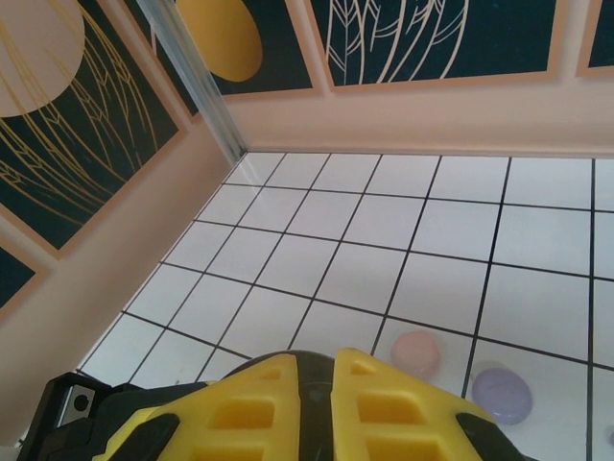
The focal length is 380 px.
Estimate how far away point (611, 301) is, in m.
0.380
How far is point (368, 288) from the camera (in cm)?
48.3
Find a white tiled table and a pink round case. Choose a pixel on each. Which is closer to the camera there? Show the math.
White tiled table: pixel (336, 240), depth ≈ 55.7 cm
Pink round case: pixel (414, 354), depth ≈ 38.9 cm
Compare the depths: 38.9 < 55.7
Answer: pink round case
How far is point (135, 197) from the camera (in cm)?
67.1
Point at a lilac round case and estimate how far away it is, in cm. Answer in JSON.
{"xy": [501, 394], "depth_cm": 33.8}
